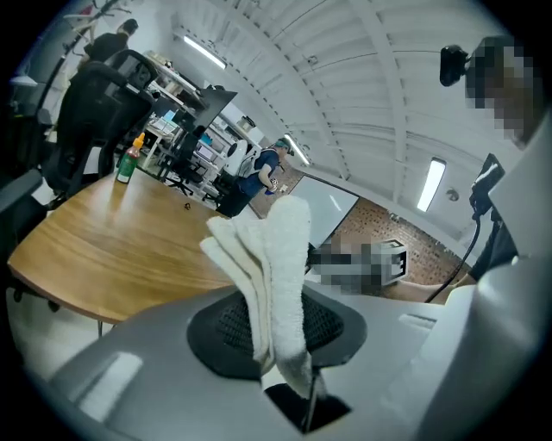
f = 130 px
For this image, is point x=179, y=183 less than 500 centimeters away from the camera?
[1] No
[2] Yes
[2] Yes
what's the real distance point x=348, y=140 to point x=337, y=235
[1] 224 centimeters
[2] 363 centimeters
[1] 224 centimeters
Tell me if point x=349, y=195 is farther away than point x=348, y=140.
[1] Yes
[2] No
[2] No
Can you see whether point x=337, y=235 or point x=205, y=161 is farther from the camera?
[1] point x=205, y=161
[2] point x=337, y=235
[2] point x=337, y=235
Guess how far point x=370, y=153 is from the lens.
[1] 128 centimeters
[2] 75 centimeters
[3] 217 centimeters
[3] 217 centimeters
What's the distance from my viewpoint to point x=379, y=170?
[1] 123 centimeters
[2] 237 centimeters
[2] 237 centimeters
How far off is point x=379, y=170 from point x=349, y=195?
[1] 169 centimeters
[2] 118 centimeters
[1] 169 centimeters
